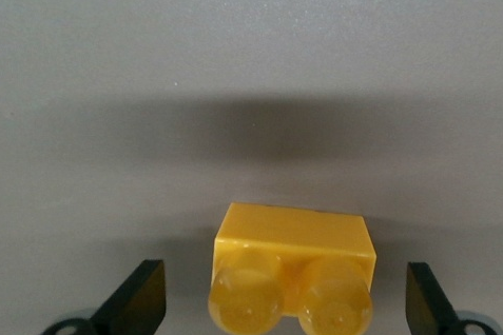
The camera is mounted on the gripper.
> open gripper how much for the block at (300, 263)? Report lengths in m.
about 0.059 m
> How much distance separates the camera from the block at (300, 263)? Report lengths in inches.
about 6.1 in
